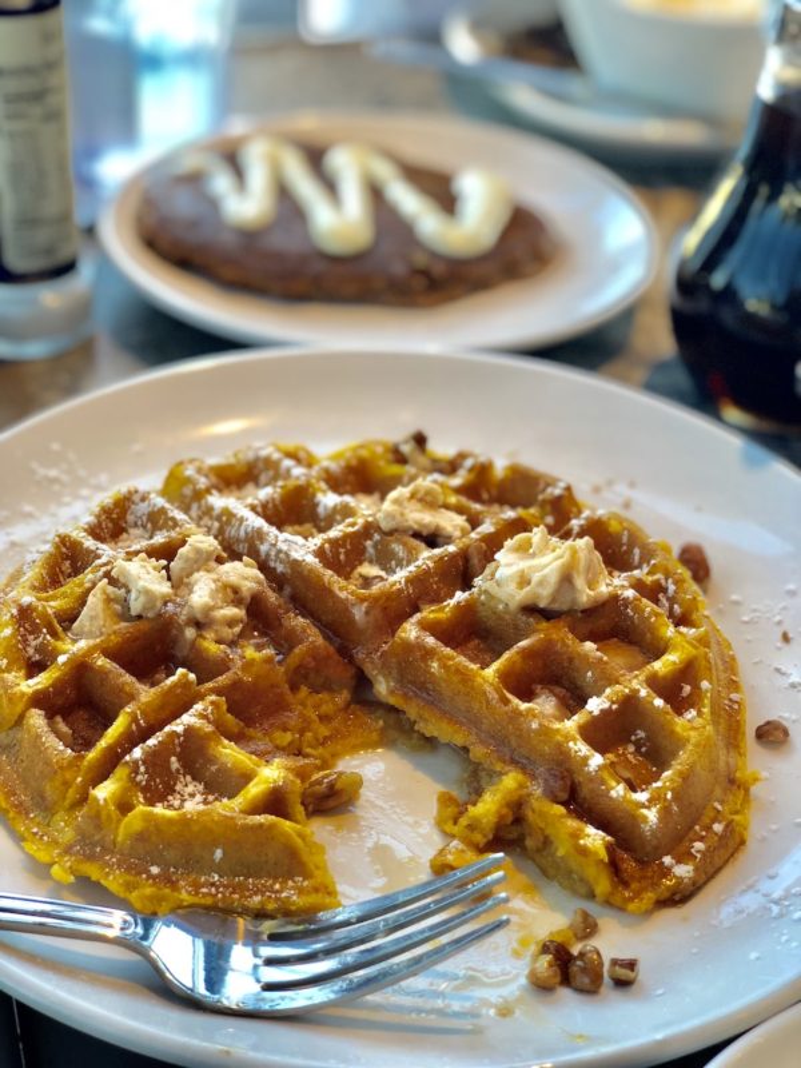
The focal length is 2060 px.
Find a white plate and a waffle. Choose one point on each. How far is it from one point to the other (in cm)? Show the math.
White plate: at (465, 321), depth ≈ 73.0 cm
Waffle: at (503, 672), depth ≈ 54.8 cm
Gap across the image ≈ 11.2 cm
Depth gap = 73.0 − 54.8 = 18.2 cm
Total distance = √(gap across the image² + depth gap²) = √(11.2² + 18.2²) = 21.4 cm
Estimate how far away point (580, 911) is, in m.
0.517
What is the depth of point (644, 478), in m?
0.646
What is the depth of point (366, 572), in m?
0.579
